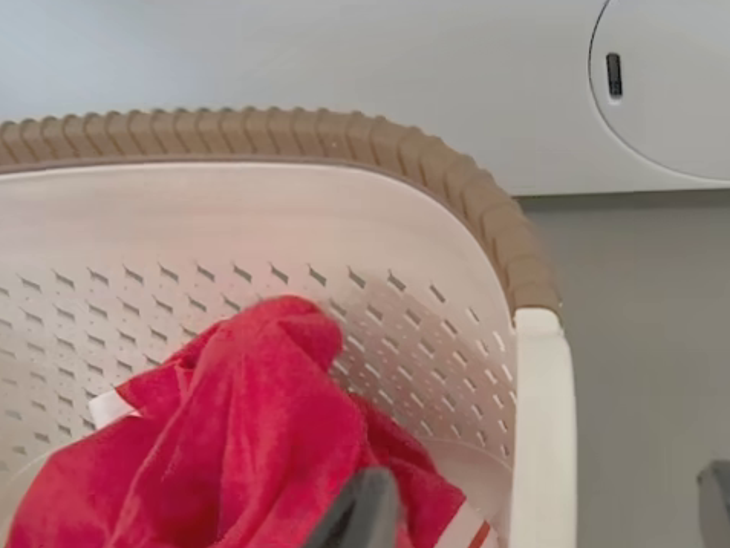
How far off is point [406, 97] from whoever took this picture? It's about 26.5 centimeters away.
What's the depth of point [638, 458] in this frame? 27.8 centimeters or so.
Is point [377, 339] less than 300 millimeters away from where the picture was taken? yep
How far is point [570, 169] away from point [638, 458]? 11.8 centimeters or so.
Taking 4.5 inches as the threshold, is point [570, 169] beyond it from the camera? yep
